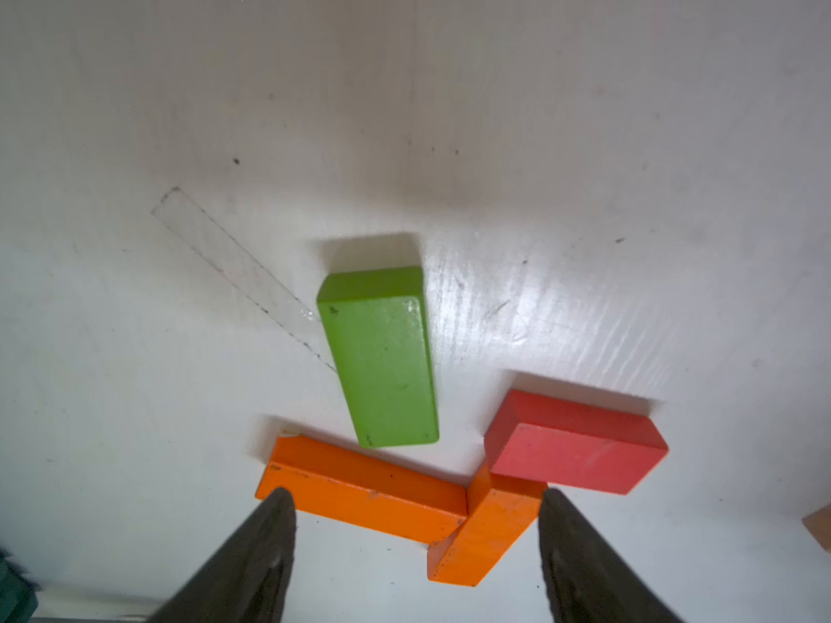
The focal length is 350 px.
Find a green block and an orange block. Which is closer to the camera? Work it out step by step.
Green block: pixel (372, 303), depth ≈ 9.2 cm
Orange block: pixel (344, 485), depth ≈ 14.1 cm
Comparison: 9.2 < 14.1
Answer: green block
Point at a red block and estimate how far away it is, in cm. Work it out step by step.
Location: (559, 442)
Edge pixels: (489, 428), (658, 462)
Span in the image = √((658 - 489)² + (462 - 428)²) = 172 px
Actual span ≈ 6.2 cm
Depth = focal length · actual span / span in the image = 350 · 6.2 / 172 = 12.6 cm
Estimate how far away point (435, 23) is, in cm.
7.2
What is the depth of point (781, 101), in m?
0.079
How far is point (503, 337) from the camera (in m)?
0.116
